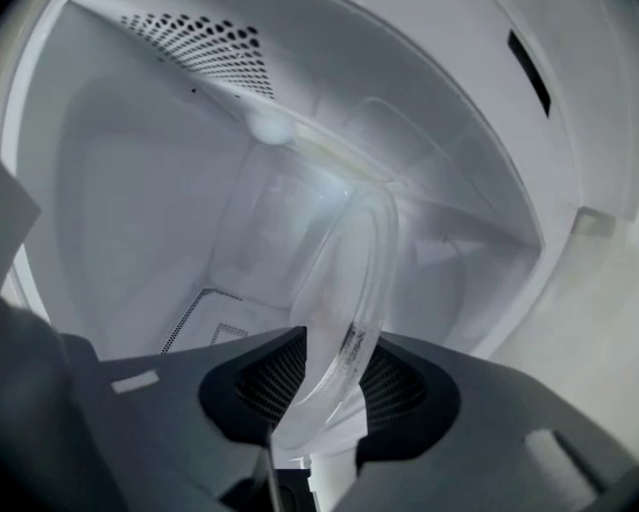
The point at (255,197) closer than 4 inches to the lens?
Nope
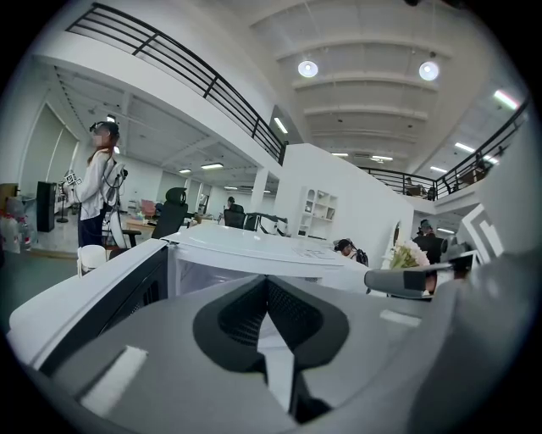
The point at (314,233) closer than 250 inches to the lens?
Yep
